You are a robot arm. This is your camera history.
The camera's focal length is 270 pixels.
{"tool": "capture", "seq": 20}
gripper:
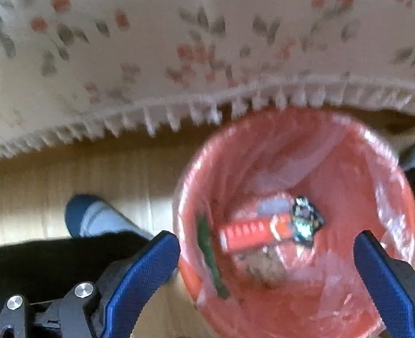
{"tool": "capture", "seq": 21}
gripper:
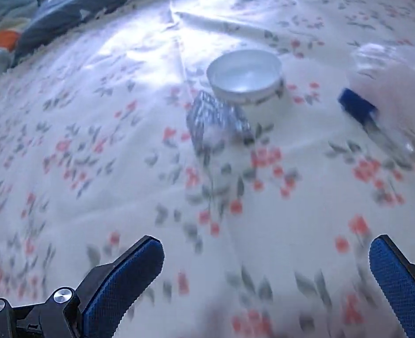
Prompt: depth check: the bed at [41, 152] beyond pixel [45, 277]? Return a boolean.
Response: True

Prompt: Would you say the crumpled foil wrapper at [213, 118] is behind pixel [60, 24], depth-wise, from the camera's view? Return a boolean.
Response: False

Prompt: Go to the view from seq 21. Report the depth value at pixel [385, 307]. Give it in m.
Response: 0.143 metres.

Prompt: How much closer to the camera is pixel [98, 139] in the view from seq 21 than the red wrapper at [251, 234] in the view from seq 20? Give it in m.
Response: 0.146 metres.

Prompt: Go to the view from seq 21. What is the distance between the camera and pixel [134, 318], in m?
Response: 0.187 metres.

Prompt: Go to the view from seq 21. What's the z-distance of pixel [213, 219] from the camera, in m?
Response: 0.220 metres.

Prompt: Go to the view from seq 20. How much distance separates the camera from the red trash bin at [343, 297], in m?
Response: 0.314 metres.

